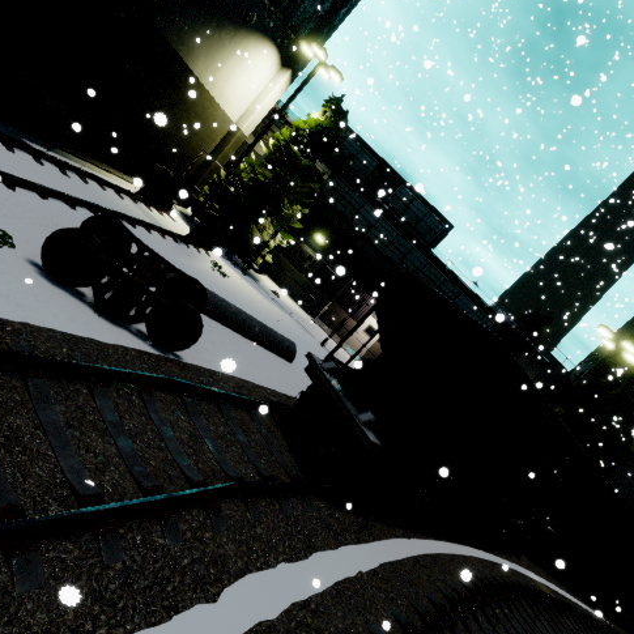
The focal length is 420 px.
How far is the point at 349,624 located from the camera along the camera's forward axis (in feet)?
17.6

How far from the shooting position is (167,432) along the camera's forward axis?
599 cm

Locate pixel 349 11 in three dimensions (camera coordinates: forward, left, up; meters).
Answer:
(22.02, -1.74, 15.34)

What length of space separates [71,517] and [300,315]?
19787mm

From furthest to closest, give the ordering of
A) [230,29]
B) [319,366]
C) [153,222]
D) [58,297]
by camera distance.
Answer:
[230,29] → [153,222] → [319,366] → [58,297]

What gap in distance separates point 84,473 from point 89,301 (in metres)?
4.19

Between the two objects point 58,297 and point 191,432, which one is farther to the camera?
point 58,297

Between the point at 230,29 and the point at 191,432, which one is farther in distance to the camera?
the point at 230,29

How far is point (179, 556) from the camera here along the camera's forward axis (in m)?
4.42

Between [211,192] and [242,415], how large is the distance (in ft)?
50.6

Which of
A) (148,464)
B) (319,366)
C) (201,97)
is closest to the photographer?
(148,464)

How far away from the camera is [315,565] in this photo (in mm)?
6058

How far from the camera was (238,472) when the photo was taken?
642 cm

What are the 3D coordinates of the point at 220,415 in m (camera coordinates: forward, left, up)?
(7.49, 1.70, -1.77)

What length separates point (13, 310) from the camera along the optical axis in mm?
6041

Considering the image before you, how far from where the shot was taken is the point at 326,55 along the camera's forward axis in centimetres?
1965

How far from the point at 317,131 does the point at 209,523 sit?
770 inches

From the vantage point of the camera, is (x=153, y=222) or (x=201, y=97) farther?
(x=201, y=97)

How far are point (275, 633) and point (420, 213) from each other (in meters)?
26.4

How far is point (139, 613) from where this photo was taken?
3685mm

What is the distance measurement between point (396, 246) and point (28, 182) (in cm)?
1908

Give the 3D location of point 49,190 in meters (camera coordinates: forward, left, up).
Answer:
(9.95, 5.95, 2.79)

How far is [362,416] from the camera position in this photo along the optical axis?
25.8ft
